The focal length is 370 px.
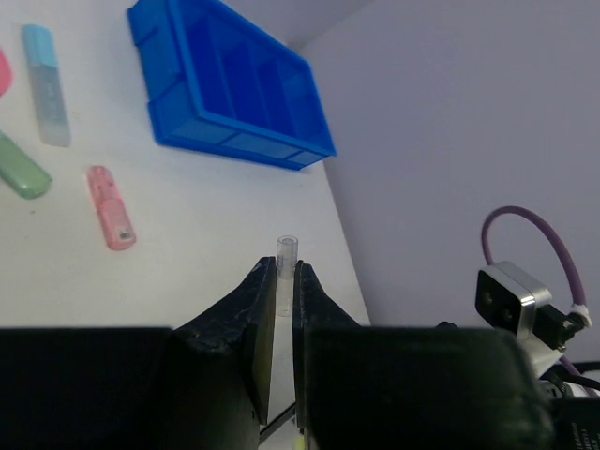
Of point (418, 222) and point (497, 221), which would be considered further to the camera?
point (418, 222)

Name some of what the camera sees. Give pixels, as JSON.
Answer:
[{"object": "small clear cap", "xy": [286, 255]}]

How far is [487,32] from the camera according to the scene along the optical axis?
2.254 ft

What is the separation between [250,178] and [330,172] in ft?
1.069

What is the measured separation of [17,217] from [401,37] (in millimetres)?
762

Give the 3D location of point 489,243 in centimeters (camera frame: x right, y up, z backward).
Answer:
(36.1, -2.8, -69.6)

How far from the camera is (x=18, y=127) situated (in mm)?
314

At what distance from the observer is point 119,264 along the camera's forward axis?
1.163 ft

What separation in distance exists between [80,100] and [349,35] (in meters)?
0.649

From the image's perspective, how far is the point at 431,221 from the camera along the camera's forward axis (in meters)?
0.751

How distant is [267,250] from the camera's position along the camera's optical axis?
0.561 m

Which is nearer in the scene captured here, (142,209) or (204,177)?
(142,209)

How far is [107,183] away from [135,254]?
0.247 feet

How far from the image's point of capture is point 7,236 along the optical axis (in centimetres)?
28.3

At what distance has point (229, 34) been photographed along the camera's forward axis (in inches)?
21.77

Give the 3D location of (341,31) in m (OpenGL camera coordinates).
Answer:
(0.096, 0.453, -0.841)

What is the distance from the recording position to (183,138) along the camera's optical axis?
1.462ft

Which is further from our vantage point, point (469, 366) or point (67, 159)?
point (67, 159)
